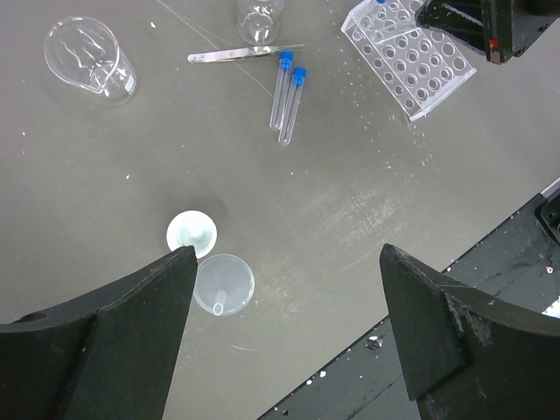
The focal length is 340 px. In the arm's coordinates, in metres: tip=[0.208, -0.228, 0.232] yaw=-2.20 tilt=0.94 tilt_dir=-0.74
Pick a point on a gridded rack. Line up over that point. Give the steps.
Gridded rack: at (418, 63)
Where the gripper would land: (258, 242)
Offset right in the picture ≈ 0.183 m
Offset up in the picture ≈ 0.205 m
Picture right, in the arm's axes = (cos(yaw), sin(yaw)) = (cos(-2.20), sin(-2.20)) = (-0.589, -0.808)
Picture up, in the arm's axes = (-sin(yaw), cos(yaw)) = (0.808, -0.589)
Move = offset right × picture right + offset up × picture up = 0.183 × (-0.589, -0.808) + 0.205 × (0.808, -0.589) = (0.058, -0.269) m
New position = tip + move = (0.208, -0.228) + (0.058, -0.269) = (0.266, -0.497) m
Distance to move = √(0.058² + (-0.269)²) = 0.275 m
Lined up before the move (within 0.02 m)? 0.275 ≥ 0.02, so no
